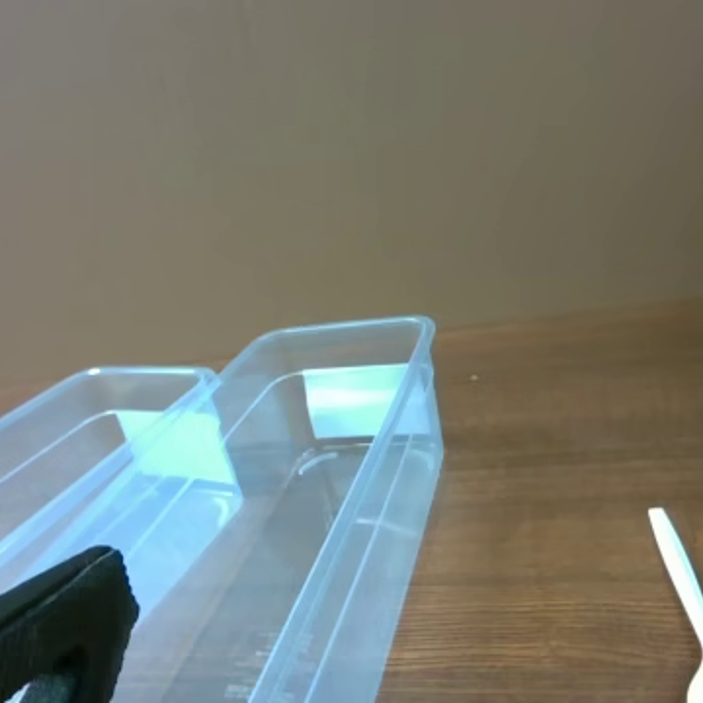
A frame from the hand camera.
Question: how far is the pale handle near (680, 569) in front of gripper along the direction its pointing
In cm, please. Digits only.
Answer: 17.3

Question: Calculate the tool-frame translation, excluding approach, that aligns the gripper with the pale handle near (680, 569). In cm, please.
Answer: right by 12.2 and down by 16.2

